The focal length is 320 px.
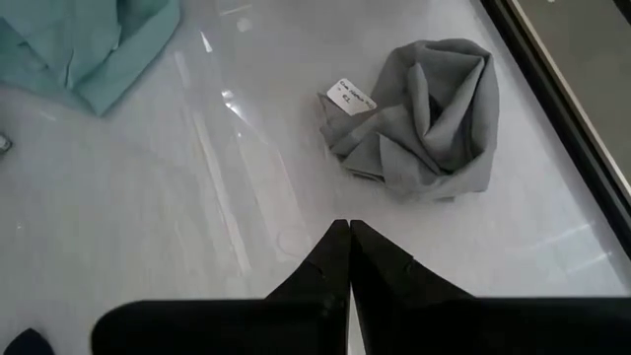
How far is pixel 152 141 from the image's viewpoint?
353mm

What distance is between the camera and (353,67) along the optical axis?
0.375 m

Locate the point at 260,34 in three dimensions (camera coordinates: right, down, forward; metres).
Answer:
(-0.074, -0.176, 0.387)

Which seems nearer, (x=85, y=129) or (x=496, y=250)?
(x=496, y=250)

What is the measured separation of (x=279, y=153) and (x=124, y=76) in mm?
201

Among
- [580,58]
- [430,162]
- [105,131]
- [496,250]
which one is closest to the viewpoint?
[430,162]

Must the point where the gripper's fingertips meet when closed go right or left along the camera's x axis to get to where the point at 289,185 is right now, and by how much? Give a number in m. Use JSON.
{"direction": "left", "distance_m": 0.045}

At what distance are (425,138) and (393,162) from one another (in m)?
0.033

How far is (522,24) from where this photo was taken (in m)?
0.368

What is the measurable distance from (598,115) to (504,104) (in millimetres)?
1353

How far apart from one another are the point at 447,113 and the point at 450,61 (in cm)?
7.0

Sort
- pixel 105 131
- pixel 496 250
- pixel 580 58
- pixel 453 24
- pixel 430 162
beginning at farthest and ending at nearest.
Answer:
pixel 580 58, pixel 453 24, pixel 105 131, pixel 496 250, pixel 430 162

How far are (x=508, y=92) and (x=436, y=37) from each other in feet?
0.347

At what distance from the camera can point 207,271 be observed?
0.319 m

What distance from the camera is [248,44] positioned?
383 mm

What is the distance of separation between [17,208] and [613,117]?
1.846 m

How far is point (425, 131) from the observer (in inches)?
10.98

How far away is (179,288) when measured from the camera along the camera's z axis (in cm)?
31.5

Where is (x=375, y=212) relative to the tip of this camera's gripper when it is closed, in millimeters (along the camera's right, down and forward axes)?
(46, 17, 225)

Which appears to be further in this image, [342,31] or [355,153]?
[342,31]

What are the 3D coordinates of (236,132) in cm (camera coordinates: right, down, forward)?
(-9.5, -5.1, 35.6)

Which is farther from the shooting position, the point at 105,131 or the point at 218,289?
the point at 105,131

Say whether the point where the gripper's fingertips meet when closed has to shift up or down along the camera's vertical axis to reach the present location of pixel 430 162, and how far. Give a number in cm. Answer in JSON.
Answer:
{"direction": "up", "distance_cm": 3.4}

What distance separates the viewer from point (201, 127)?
1.171 ft

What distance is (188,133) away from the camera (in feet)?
1.166

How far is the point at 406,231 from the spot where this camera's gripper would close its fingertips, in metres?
0.236

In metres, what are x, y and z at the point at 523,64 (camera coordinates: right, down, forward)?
(0.235, -0.133, 0.368)
